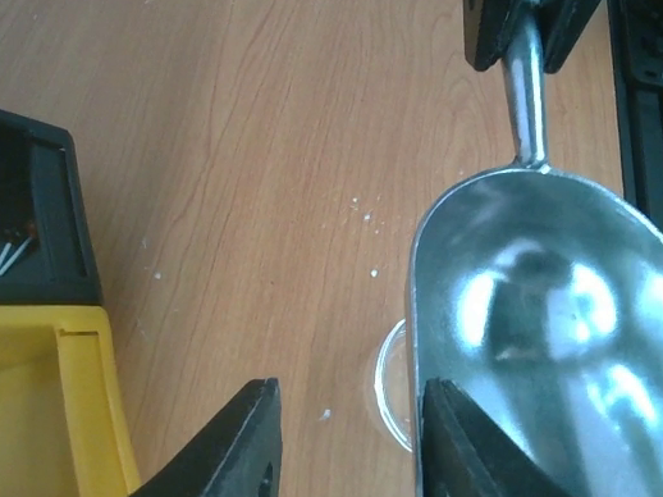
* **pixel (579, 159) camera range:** 39 centimeters
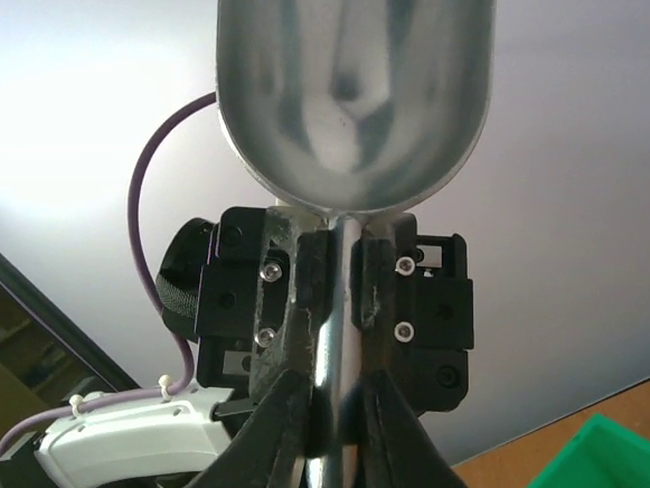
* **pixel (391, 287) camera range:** 8 centimeters
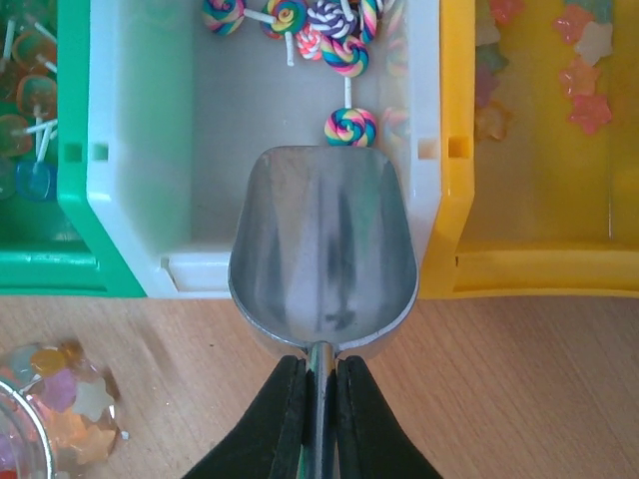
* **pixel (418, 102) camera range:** 13 centimeters
